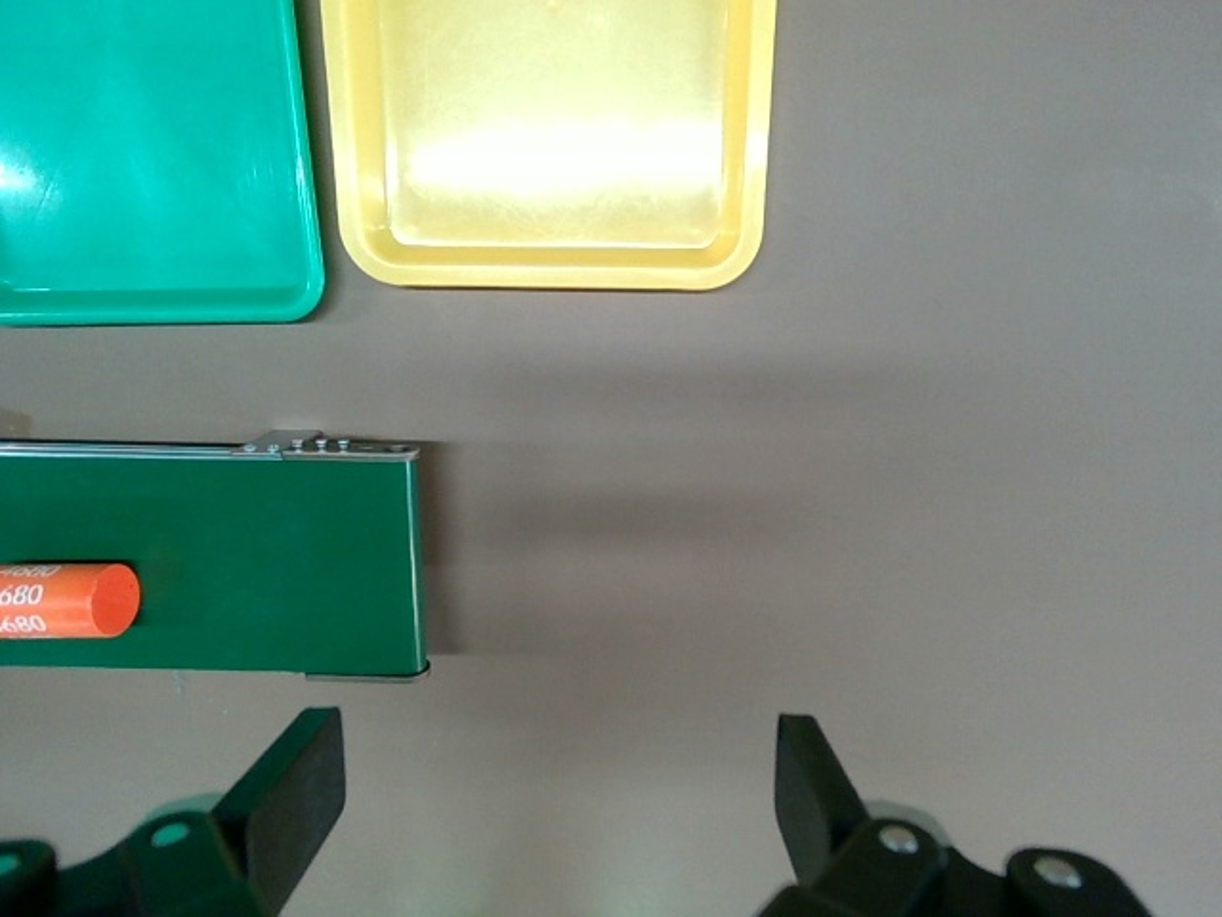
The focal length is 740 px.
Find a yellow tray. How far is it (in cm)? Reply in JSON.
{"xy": [524, 142], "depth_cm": 47.0}
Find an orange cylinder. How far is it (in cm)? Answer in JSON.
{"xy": [48, 600], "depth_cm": 44.4}
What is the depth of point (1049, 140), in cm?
46.6
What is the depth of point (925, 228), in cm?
48.1
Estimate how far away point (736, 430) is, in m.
0.519
